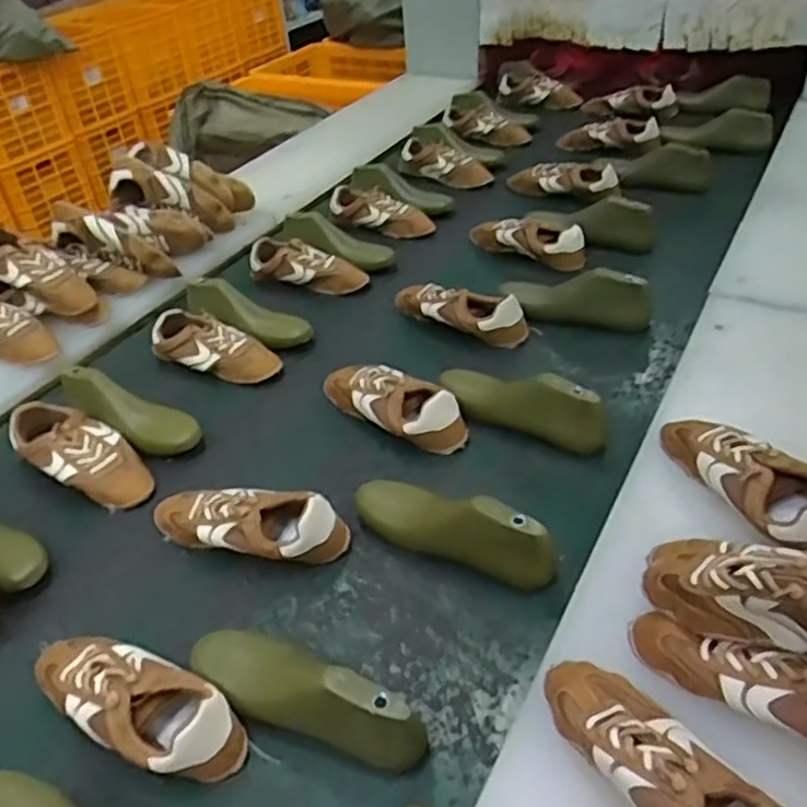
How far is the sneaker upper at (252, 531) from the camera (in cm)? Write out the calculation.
Edge pixels: (154, 520), (350, 530)
Physical size ≈ 22.6 cm
Size in pixels = sqrt((350 - 154)^2 + (530 - 520)^2) = 196 px
Focal length ≈ 720 px
Depth = focal length * physical size / size in pixels = 720 * 22.6 / 196 = 83.0 cm
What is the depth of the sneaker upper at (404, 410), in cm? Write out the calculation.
Edge pixels: (328, 375), (468, 440)
Physical size ≈ 21.0 cm
Size in pixels = sqrt((468 - 328)^2 + (440 - 375)^2) = 154 px
Depth = focal length * physical size / size in pixels = 720 * 21.0 / 154 = 98.2 cm
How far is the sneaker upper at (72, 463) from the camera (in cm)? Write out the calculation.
Edge pixels: (11, 414), (154, 492)
Physical size ≈ 21.4 cm
Size in pixels = sqrt((154 - 11)^2 + (492 - 414)^2) = 163 px
Depth = focal length * physical size / size in pixels = 720 * 21.4 / 163 = 94.5 cm
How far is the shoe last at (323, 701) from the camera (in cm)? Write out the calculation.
Edge pixels: (192, 648), (429, 743)
Physical size ≈ 23.1 cm
Size in pixels = sqrt((429 - 192)^2 + (743 - 648)^2) = 255 px
Depth = focal length * physical size / size in pixels = 720 * 23.1 / 255 = 65.2 cm
